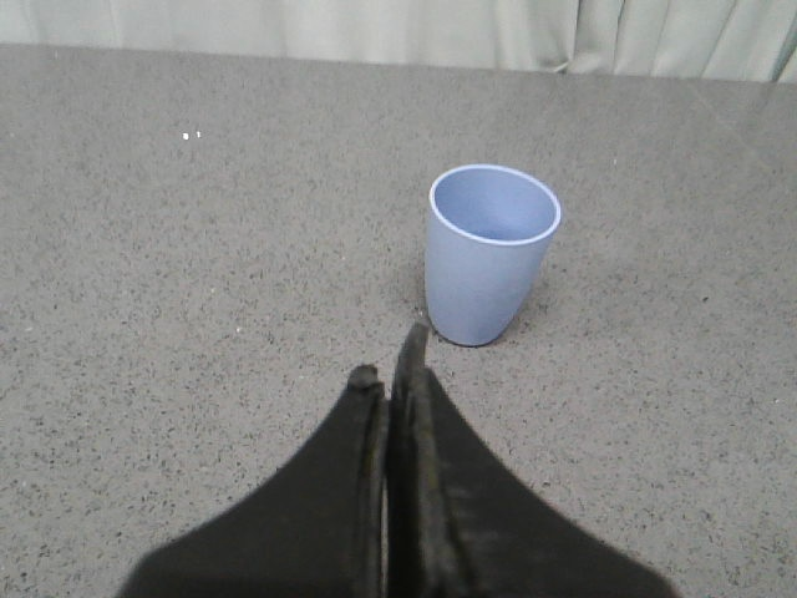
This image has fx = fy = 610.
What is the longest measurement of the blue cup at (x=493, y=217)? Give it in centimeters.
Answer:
11.8 centimeters
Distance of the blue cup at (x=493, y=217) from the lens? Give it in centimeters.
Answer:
41.2 centimeters
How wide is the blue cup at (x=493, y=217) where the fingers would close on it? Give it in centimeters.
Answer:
7.0 centimeters
